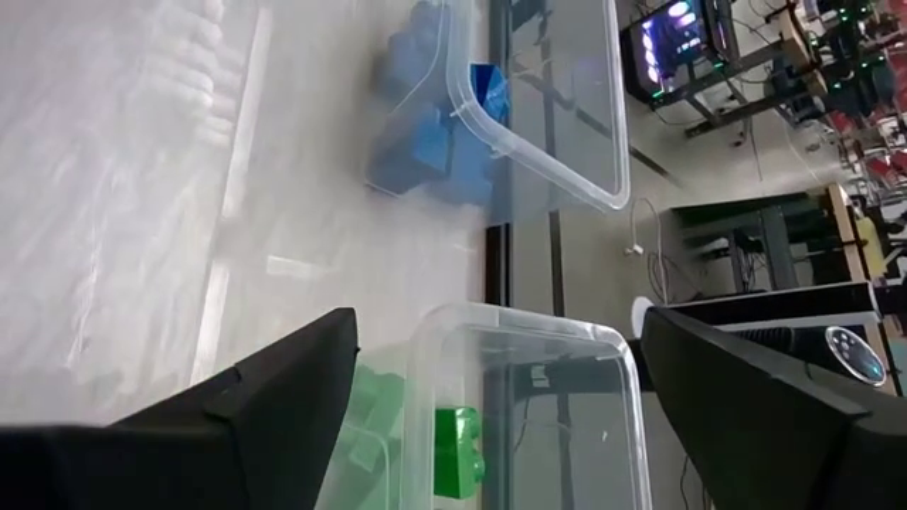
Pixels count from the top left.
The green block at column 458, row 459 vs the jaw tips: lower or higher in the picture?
Lower
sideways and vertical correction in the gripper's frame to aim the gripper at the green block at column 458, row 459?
0.003 meters to the left, 0.201 meters down
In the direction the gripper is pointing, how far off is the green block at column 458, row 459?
About 0.167 meters
